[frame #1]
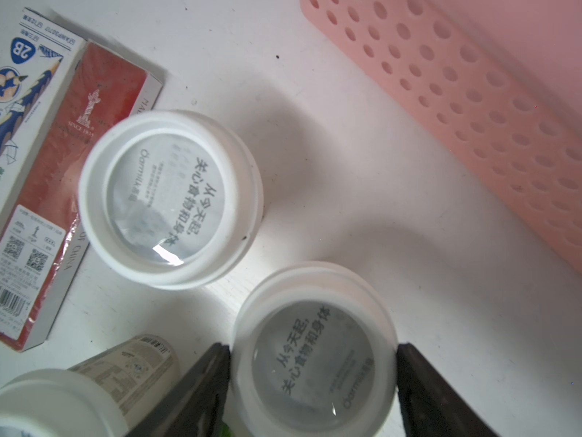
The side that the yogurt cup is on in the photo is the left.
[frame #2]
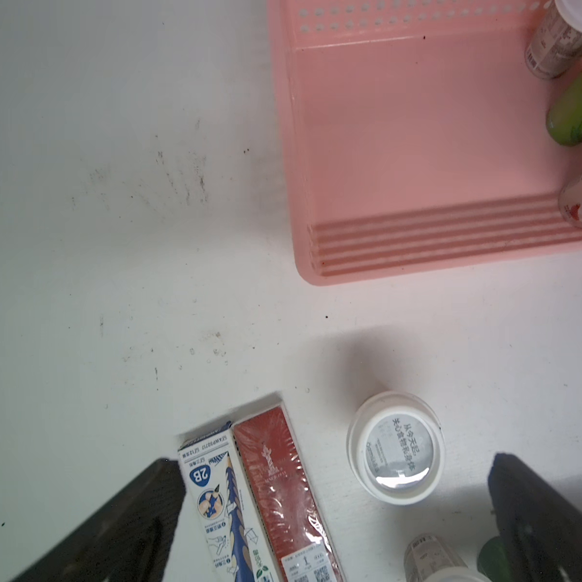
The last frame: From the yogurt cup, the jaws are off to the left as seen in the photo.
